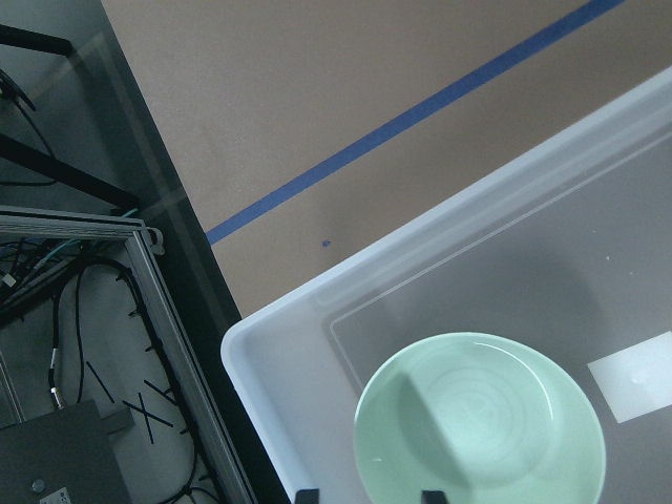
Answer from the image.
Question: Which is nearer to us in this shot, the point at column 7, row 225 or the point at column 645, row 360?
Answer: The point at column 645, row 360.

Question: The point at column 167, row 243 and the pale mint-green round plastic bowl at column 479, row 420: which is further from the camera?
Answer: The point at column 167, row 243.

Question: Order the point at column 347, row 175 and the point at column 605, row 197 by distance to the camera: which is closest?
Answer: The point at column 605, row 197.

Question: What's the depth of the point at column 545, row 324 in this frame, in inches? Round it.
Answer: 11 inches.

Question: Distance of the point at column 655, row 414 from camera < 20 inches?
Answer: Yes.

